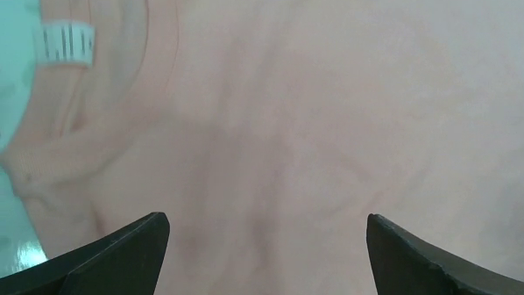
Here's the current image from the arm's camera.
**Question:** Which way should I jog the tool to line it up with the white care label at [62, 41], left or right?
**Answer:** left

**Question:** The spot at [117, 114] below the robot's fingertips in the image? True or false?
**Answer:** False

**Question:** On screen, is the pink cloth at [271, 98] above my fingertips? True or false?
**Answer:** True

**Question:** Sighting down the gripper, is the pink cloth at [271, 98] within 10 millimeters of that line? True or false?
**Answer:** False

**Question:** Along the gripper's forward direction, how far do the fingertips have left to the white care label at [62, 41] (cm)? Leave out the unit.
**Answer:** 12.3

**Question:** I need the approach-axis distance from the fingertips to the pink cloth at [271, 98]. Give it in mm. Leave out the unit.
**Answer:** 130

